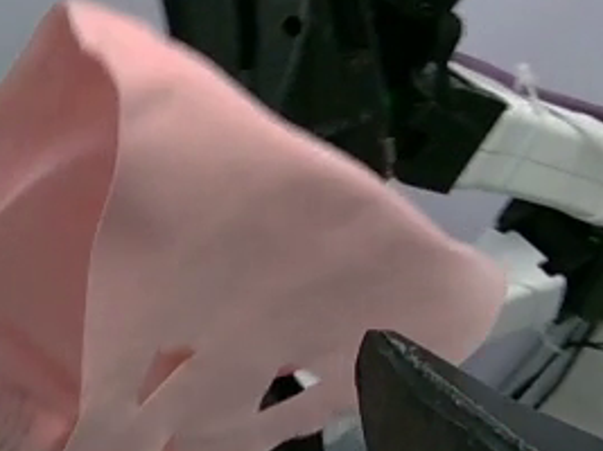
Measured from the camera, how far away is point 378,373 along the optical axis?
0.142 m

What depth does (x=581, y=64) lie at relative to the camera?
821 millimetres

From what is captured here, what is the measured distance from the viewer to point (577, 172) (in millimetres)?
553

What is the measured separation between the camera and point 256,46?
312 millimetres

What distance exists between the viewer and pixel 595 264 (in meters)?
0.623

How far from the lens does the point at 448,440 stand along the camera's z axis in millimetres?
111

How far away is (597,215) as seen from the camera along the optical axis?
0.592 m

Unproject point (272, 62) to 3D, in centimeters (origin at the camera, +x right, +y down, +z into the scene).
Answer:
(-1.1, -5.5, 30.3)

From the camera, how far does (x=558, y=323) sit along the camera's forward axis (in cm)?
64.5

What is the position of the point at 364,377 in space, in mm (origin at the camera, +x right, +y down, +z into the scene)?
(10, 25, 150)

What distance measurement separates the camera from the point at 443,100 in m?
0.440
